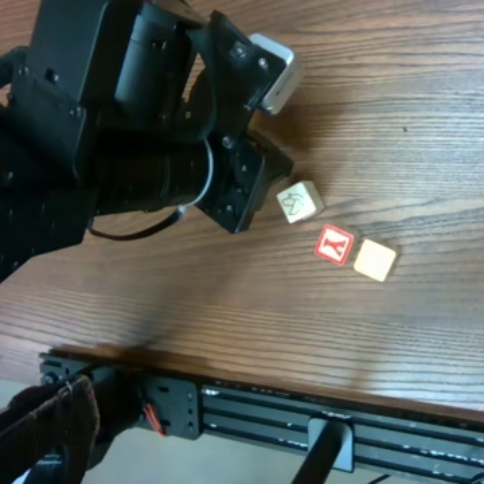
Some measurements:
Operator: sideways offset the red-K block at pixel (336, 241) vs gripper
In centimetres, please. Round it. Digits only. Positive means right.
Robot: 3
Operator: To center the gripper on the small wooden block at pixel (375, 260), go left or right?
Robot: right
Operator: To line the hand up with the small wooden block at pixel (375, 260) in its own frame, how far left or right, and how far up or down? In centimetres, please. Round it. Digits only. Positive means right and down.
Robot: 6, 11
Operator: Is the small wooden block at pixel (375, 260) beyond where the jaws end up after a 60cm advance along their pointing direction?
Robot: No
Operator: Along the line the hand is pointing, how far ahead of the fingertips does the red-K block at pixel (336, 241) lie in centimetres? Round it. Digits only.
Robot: 29
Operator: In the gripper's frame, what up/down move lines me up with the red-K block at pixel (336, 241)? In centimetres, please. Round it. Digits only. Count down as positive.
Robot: 9
